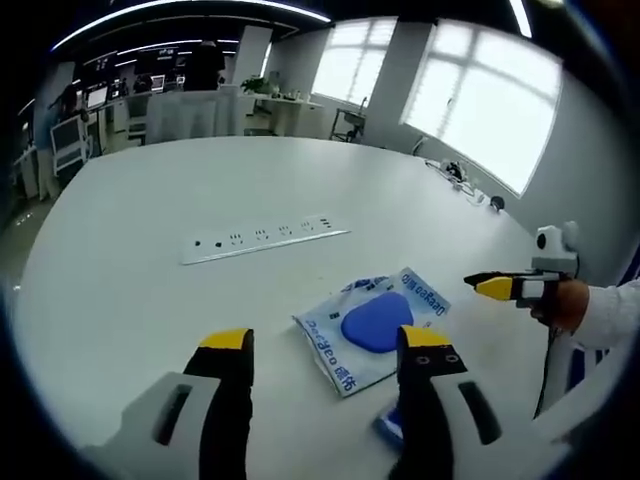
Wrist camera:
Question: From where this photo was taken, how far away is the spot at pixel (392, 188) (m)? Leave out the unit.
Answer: 0.652

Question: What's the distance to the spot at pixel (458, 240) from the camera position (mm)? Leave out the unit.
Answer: 512

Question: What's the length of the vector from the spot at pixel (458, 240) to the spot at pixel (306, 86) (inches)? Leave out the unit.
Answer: 181.3

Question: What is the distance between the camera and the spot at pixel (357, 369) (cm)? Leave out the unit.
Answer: 19.0

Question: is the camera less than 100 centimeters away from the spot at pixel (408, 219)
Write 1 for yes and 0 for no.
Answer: 1

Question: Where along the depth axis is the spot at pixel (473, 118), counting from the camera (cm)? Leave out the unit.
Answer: 157.2

